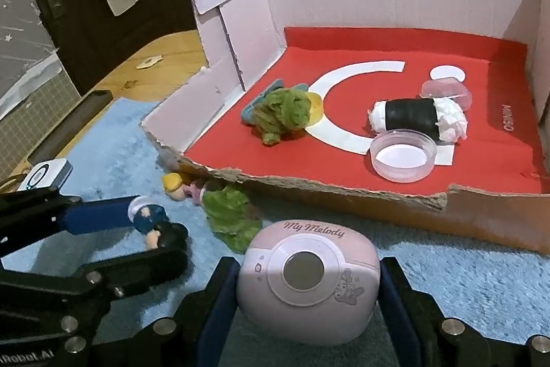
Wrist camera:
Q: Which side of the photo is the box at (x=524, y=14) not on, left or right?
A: Left
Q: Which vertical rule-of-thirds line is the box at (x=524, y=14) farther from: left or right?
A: Left
